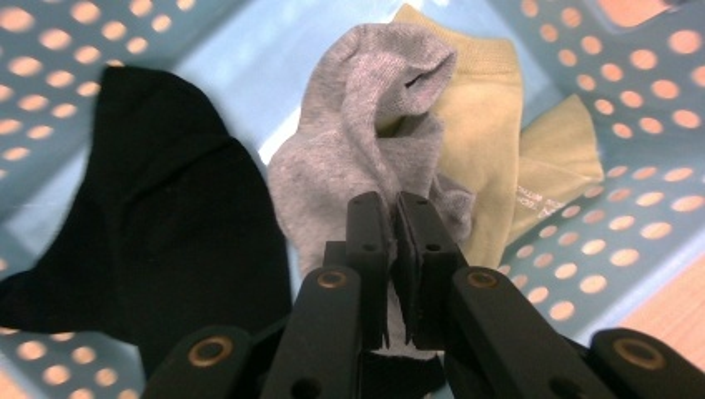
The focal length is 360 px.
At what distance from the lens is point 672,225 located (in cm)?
12.7

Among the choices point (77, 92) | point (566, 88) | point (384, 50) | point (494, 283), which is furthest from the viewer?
point (566, 88)

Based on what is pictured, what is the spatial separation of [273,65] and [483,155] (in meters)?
0.115

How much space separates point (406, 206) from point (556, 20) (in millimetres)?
126

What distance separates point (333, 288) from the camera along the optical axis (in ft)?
0.228

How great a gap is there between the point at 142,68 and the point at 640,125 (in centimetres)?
23.2

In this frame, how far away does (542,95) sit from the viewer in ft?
0.625

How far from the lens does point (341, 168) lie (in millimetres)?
129

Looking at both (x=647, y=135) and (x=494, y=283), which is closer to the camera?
(x=494, y=283)

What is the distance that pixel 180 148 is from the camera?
16.7 centimetres

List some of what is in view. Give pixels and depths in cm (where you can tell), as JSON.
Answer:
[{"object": "yellow sock", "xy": [489, 125], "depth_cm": 17.8}, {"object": "grey sock", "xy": [350, 125]}, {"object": "black sock", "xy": [167, 216], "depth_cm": 17.1}]

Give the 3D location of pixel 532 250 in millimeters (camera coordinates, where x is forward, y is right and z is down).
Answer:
(171, 86, 24)

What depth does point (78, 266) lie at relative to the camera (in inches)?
6.56

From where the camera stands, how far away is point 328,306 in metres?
0.064

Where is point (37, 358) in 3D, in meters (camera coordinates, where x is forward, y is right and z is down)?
(0.159, -0.140, 0.070)

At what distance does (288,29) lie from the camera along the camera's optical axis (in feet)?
0.602

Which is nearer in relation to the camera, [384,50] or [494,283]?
[494,283]

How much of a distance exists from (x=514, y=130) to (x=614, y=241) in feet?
0.215
